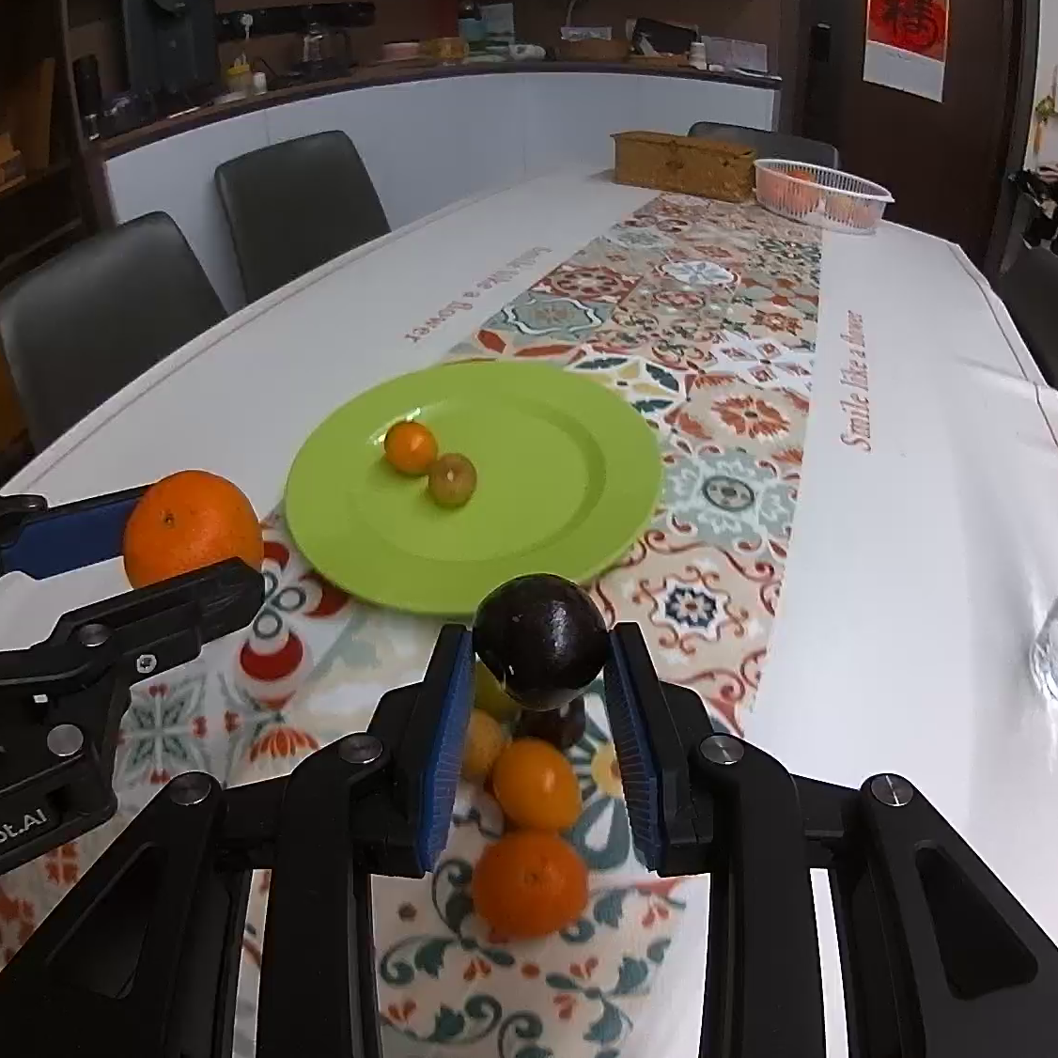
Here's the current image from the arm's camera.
Q1. Toward the green plate at (565, 458): must the oval orange fruit at (194, 521) shift left or right in the frame?
a) left b) right
A1. b)

Q2. Quick one: is the green plate at (565, 458) farther from the lens than the dark round fruit at (538, 631), or closer?
a) closer b) farther
A2. b)

Q3. If you use the oval orange fruit at (194, 521) as a reference, is the dark round fruit at (538, 631) on the left or the right in the photo?
a) right b) left
A3. a)

Q4. Is the dark round fruit at (538, 631) too wide for the fingers, given they open to 50 mm?
a) No b) Yes
A4. a)

Q5. With the dark round fruit at (538, 631) as the reference, is the green plate at (565, 458) down or up on screen?
a) up b) down
A5. a)

